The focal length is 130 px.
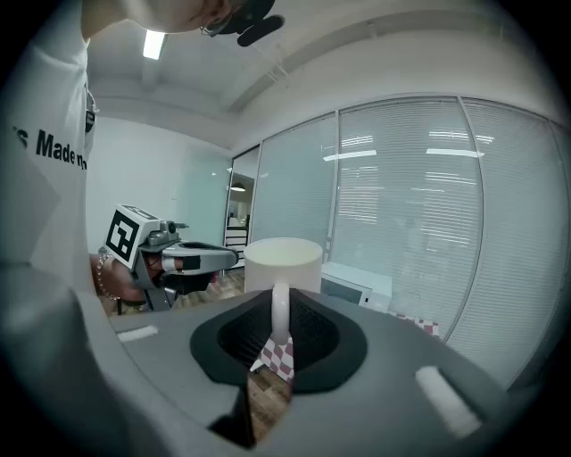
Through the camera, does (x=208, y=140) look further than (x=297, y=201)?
Yes

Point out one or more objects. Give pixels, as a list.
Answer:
- white microwave (357, 288)

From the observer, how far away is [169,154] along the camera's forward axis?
72.10 inches

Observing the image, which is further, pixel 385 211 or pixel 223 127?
pixel 223 127

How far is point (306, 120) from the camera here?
1.415 metres

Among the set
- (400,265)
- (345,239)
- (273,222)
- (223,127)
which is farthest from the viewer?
(223,127)

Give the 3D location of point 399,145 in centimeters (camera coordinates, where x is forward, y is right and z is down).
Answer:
(80.8, 92.0, -65.5)

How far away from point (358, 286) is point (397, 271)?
1.369ft

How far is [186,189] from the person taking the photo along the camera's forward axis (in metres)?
2.154

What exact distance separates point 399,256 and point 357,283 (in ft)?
1.421

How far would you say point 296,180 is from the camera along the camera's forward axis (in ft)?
4.945

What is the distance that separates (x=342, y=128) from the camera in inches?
45.19

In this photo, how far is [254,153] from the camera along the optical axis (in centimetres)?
236.4

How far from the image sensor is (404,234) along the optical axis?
81.6 centimetres

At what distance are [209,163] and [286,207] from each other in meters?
2.083

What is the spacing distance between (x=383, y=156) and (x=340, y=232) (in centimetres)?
76.2

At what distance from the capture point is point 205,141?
7.582ft

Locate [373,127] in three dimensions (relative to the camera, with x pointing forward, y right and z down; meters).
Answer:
(0.939, 0.795, -0.906)
